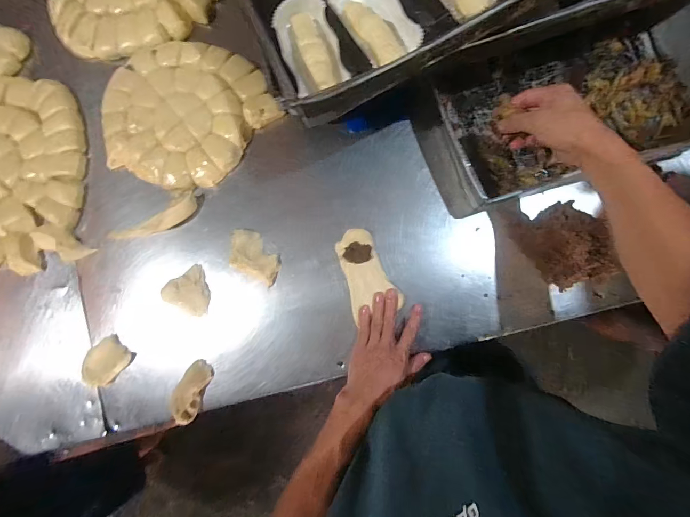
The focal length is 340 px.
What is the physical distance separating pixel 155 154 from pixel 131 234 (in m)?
0.138

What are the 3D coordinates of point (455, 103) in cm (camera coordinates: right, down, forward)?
(17.9, -25.1, 55.7)

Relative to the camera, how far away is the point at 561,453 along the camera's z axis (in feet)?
0.799

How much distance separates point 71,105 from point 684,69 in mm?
985

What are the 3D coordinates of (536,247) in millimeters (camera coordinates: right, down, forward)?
(281, -16, 505)

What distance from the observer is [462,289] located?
536mm

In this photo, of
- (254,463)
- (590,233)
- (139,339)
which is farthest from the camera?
(254,463)

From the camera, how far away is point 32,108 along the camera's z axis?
60.6 cm

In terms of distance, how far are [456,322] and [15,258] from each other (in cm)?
74.2

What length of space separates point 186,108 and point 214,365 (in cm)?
42.7

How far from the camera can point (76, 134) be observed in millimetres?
604

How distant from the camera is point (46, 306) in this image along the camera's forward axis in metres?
0.600

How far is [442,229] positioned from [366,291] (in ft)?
0.511

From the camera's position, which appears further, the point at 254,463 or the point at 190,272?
the point at 254,463

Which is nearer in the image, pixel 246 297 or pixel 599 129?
pixel 599 129

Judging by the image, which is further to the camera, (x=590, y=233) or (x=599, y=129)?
(x=590, y=233)

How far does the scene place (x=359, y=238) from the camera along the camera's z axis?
0.548m

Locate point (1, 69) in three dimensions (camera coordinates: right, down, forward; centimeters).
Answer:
(-62.2, -34.3, 62.2)

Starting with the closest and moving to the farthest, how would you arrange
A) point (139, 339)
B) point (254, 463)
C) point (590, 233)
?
point (590, 233)
point (139, 339)
point (254, 463)

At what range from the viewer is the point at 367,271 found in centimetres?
54.5

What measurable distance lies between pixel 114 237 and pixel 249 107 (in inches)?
12.50

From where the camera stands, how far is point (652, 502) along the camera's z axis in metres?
0.176

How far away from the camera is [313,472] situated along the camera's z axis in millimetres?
416
